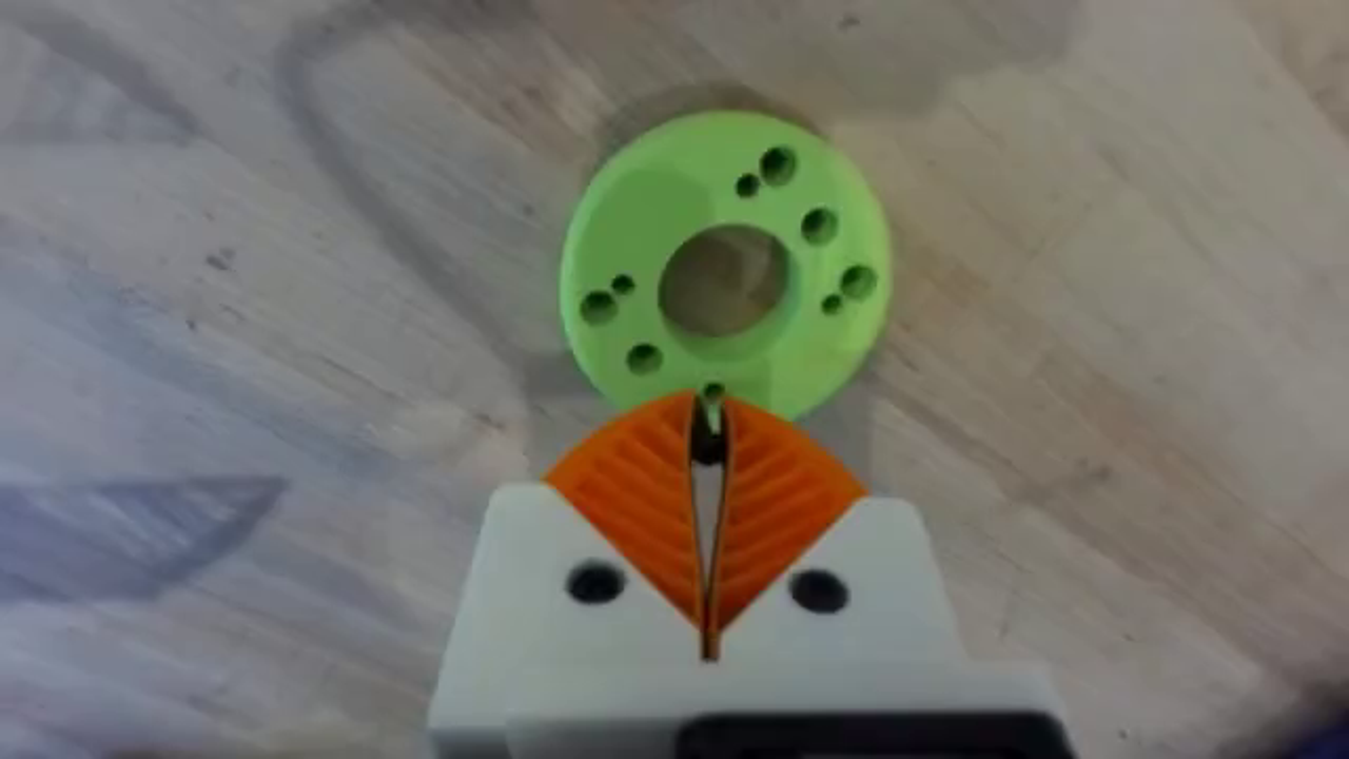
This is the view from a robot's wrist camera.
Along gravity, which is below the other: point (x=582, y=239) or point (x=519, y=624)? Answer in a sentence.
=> It's point (x=582, y=239).
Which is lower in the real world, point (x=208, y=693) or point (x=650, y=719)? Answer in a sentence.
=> It's point (x=208, y=693).
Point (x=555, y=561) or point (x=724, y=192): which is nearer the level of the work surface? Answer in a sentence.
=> It's point (x=724, y=192).
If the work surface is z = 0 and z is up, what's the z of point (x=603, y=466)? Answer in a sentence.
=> It's 0.089 m up.
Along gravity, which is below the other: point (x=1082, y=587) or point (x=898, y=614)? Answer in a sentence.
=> Point (x=1082, y=587) is lower.
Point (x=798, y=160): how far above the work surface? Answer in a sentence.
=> It's 0.019 m up.
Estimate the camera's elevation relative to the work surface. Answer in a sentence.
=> It's 0.205 m up.
